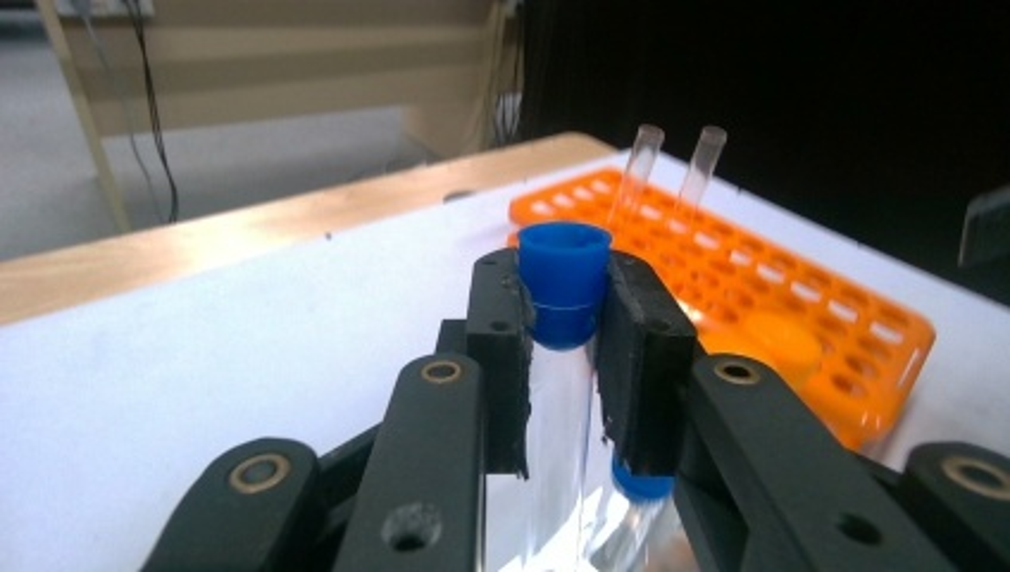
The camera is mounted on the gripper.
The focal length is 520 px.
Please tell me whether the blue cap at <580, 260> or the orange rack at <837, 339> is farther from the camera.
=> The farther one is the orange rack.
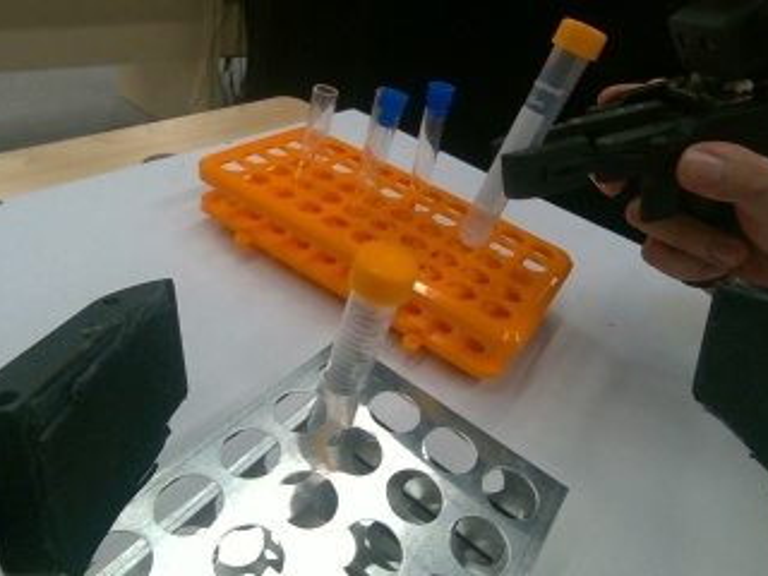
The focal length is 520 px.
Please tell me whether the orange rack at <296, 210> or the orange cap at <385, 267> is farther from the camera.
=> The farther one is the orange rack.
